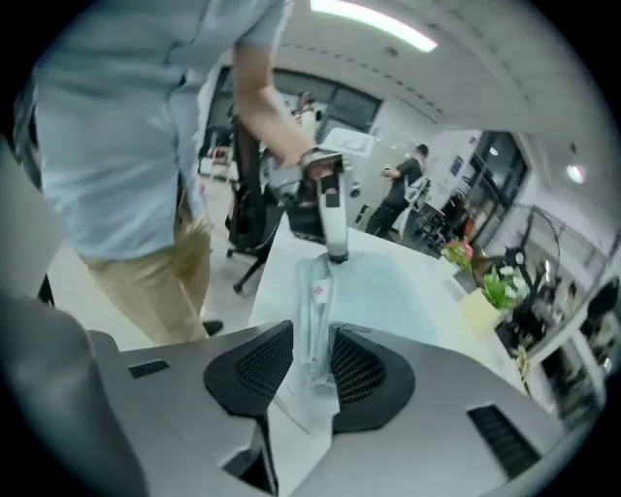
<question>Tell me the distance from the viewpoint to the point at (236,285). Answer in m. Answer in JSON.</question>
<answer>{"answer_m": 1.029}</answer>
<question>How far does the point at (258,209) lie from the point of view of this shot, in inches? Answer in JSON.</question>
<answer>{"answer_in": 26.0}</answer>
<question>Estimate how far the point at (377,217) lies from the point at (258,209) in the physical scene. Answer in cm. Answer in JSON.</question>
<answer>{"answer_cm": 169.1}</answer>
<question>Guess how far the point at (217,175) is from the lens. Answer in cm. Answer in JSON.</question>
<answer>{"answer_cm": 269.8}</answer>
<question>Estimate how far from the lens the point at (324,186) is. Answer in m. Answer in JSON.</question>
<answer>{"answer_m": 0.174}</answer>
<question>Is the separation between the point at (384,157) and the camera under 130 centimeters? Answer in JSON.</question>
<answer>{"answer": false}</answer>
